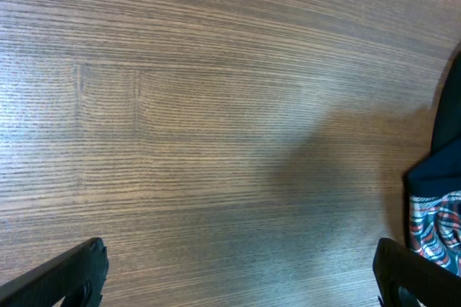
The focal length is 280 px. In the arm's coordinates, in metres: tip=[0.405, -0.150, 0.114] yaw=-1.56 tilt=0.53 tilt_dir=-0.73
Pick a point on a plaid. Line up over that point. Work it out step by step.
Plaid: pixel (450, 240)
Where the gripper would land: (181, 185)
Gap right in the picture ≈ 0.296 m
Gap up in the picture ≈ -0.076 m
Picture right, in the arm's axes = (cos(yaw), sin(yaw)) = (cos(-1.56), sin(-1.56)) = (0.011, -1.000)
Picture up, in the arm's axes = (-sin(yaw), cos(yaw)) = (1.000, 0.011)
Move = gap right × picture right + gap up × picture up = 0.296 × (0.011, -1.000) + (-0.076) × (1.000, 0.011) = (-0.073, -0.297) m
Goal = tip + move = (0.405, -0.150) + (-0.073, -0.297) = (0.332, -0.447) m
Length of the move = √((-0.073)² + (-0.297)²) = 0.306 m
Lined up before moving (within 0.02 m)? 0.306 ≥ 0.02, so no
